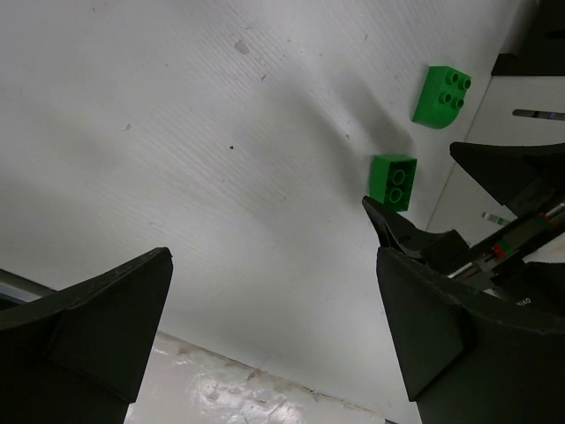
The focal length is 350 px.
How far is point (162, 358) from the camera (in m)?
0.278
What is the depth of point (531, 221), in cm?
16.3
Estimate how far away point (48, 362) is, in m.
0.075
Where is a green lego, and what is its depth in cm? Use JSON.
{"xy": [446, 86], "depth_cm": 28.2}
